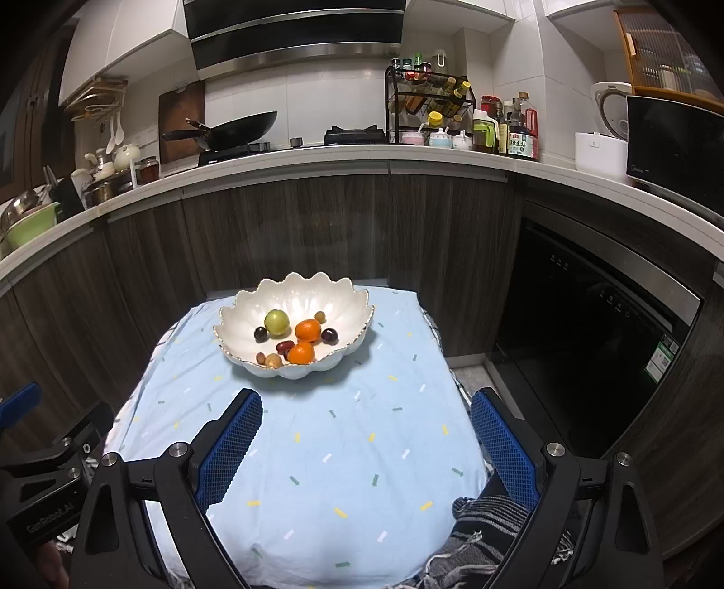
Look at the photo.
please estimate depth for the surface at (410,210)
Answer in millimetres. Roughly 729 millimetres from the viewpoint.
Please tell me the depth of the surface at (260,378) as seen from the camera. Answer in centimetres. The depth is 42.7 centimetres.
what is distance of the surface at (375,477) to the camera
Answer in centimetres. Maybe 28.4 centimetres.
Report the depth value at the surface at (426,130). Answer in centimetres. The surface at (426,130) sits about 87.6 centimetres away.
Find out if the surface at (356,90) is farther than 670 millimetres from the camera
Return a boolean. True
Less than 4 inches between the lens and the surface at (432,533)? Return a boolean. False
